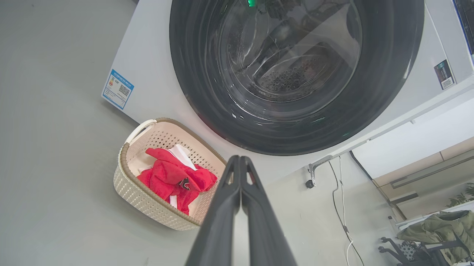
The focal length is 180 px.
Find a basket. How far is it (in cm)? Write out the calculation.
Pixel: (160, 133)
Opposite edges: (146, 215), (189, 130)
Size in pixels = sqrt((189 - 146)^2 + (215 - 130)^2) = 95 px
Real size ≈ 23.6 cm
Depth = focal length * real size / size in pixels = 180 * 23.6 / 95 = 44.7 cm
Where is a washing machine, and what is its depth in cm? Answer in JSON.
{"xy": [290, 78], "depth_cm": 43.8}
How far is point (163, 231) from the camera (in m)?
0.457
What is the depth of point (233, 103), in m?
0.432
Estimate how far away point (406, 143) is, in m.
2.786
